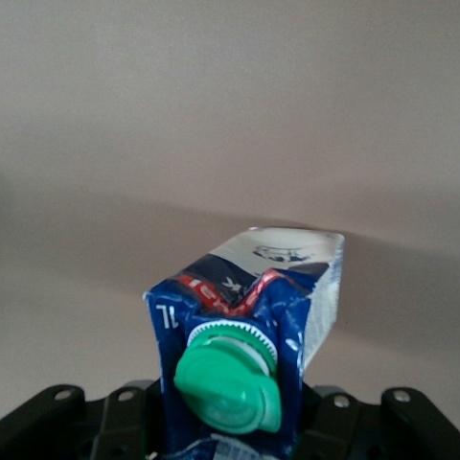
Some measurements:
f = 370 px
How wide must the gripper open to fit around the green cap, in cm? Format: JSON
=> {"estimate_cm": 2.8}
